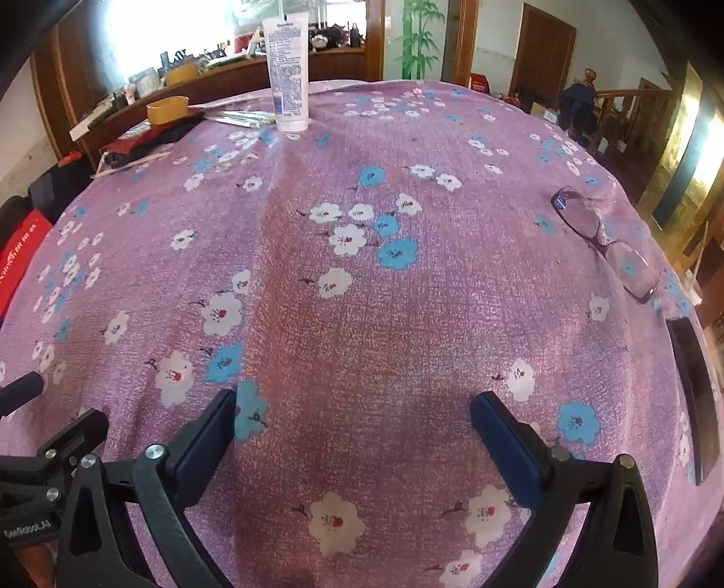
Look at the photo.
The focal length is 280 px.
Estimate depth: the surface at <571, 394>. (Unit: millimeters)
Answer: ~107mm
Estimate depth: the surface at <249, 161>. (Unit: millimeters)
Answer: ~234mm
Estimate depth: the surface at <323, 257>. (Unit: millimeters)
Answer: ~159mm
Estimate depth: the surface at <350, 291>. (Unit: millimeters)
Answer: ~145mm
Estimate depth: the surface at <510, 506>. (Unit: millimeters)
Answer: ~83mm
